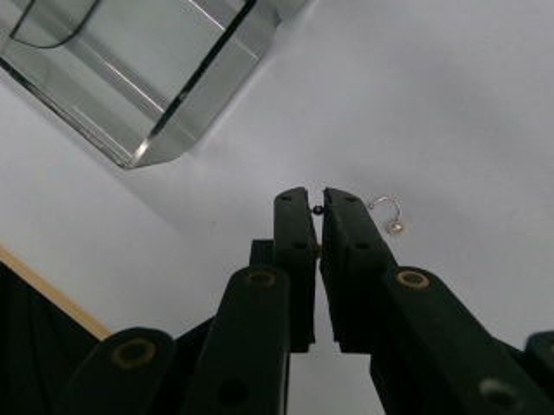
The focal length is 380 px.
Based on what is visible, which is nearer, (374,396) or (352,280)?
(352,280)

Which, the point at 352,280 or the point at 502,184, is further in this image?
the point at 502,184

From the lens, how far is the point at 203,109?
4.88 inches

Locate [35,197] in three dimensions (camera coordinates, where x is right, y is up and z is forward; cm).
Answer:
(-9.9, 0.4, 15.5)

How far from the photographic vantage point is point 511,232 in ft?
0.464

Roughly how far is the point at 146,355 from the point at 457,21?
14.1 centimetres

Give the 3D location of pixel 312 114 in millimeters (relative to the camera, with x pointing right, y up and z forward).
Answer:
(13, 35, 140)

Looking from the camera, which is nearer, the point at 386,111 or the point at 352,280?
the point at 352,280

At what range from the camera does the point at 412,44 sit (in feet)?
0.435

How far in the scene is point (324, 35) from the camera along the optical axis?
0.135m

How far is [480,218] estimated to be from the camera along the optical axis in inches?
5.57

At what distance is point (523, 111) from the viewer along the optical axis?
0.437 feet

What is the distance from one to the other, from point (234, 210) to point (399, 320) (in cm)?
9.6

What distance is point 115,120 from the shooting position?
146mm

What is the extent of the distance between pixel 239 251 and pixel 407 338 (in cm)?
9.9

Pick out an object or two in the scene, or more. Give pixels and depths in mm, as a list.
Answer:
- pearl [395, 227]: 145 mm

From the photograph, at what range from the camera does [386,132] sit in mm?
139

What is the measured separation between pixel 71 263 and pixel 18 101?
0.224 feet
